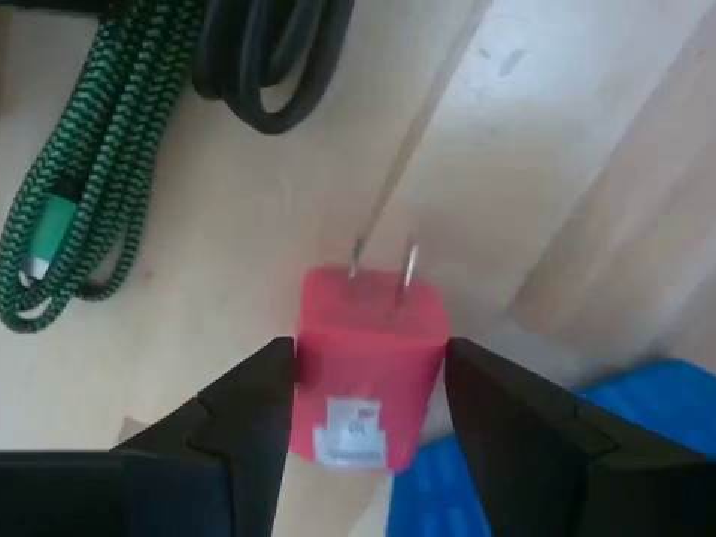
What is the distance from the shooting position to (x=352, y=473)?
0.161 metres

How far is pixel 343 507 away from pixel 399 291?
9.2cm

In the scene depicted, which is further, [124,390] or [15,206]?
[124,390]

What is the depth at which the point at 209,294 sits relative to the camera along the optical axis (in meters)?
0.132

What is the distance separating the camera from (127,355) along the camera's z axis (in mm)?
139

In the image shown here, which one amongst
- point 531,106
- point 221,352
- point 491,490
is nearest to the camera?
point 491,490

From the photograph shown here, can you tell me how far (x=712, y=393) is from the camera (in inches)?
4.90

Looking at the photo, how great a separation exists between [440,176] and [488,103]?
0.064ft

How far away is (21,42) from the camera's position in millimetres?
104

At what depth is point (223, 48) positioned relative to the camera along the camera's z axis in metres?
0.085

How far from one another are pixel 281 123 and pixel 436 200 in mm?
45

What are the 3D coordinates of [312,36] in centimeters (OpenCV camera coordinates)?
(-0.9, -4.4, 9.2)

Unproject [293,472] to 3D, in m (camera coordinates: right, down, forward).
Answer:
(-0.022, 0.068, 0.159)

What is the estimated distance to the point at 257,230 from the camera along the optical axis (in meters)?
0.125

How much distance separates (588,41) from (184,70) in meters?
0.089

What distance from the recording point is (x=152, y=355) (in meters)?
0.139

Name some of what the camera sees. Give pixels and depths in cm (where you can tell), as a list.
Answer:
- pink-red plastic wall-charger plug [367,366]: 10.0 cm
- green-and-black braided cable coil [70,194]

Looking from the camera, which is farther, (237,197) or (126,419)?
(126,419)
